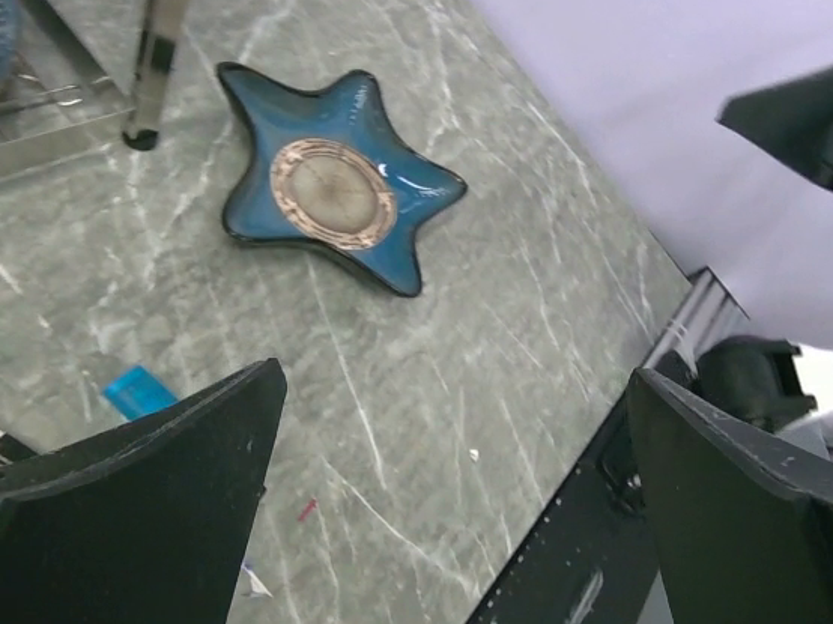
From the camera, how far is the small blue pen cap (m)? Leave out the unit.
0.329
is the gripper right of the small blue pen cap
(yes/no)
Yes.
